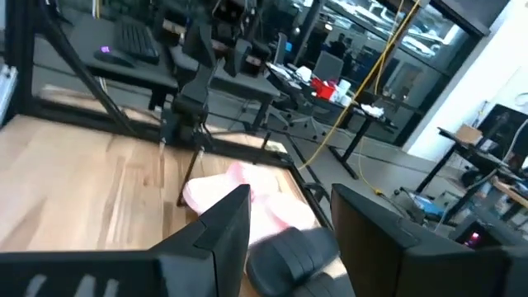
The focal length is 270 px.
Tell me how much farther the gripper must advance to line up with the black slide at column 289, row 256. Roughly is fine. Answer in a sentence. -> That'd be 0.26 m.
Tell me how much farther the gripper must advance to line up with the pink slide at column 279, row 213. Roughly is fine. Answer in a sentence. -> That'd be 0.36 m.
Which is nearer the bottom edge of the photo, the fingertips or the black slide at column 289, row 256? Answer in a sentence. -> The black slide at column 289, row 256 is nearer the bottom of the photo than the fingertips.
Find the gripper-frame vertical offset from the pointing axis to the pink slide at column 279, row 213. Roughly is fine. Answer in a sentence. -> It's 0.26 m down.
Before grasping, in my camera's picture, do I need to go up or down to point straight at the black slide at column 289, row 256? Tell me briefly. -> Down in the wrist-cam view.
